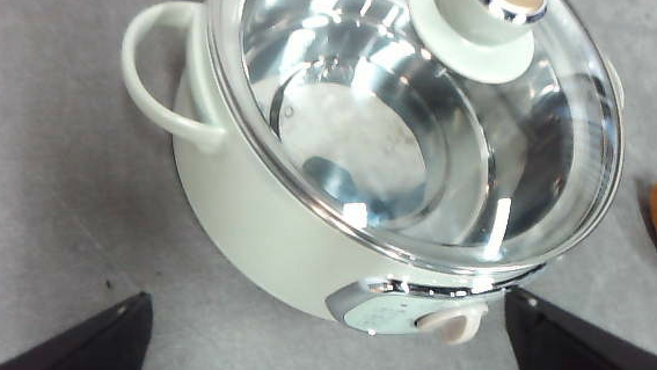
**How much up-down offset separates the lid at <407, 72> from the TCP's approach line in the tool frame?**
up: 25 mm

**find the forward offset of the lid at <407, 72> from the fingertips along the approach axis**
278 mm

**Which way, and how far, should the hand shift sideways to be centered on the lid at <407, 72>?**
right: 57 mm

